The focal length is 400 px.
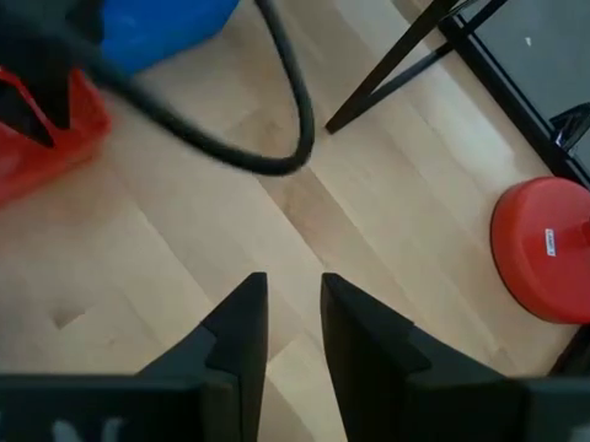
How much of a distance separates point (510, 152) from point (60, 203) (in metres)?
0.452

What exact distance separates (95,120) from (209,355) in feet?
0.854

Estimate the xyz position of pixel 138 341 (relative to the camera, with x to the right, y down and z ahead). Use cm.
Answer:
(-11.4, 8.8, 27.9)

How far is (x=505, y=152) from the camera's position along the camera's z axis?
45.5cm

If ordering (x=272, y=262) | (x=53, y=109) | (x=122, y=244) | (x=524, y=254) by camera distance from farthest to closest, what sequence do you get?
(x=524, y=254)
(x=272, y=262)
(x=122, y=244)
(x=53, y=109)

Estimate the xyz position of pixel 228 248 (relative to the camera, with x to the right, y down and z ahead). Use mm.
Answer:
(-55, 22, 320)

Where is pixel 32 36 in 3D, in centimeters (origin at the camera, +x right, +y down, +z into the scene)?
(-11.8, -8.3, 16.8)

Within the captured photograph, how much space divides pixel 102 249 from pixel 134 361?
3.35 inches

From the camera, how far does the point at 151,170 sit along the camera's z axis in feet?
1.033

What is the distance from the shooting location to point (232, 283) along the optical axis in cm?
31.5

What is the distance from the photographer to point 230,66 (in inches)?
14.38

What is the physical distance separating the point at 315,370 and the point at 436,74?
0.340 metres

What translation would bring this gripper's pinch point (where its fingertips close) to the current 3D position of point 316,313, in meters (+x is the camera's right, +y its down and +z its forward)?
(0.016, 0.058, 0.223)

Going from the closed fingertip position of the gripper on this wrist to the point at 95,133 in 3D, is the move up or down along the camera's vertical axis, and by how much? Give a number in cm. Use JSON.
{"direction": "up", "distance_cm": 8.1}

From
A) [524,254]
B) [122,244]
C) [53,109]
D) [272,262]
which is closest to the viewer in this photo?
[53,109]

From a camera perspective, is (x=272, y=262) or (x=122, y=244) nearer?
(x=122, y=244)

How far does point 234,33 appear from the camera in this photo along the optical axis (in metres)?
0.376

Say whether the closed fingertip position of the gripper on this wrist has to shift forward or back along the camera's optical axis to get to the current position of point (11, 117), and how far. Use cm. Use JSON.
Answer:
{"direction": "forward", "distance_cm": 10.4}

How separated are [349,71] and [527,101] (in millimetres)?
212

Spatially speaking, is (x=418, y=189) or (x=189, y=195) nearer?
(x=189, y=195)

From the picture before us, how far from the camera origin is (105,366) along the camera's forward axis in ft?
0.878

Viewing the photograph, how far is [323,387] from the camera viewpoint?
31.9 centimetres

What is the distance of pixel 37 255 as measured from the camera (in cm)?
27.0

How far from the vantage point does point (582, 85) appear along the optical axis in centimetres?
51.0

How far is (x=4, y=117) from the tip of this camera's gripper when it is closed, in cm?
20.8

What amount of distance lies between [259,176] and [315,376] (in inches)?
6.76

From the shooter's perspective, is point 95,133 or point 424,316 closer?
point 95,133
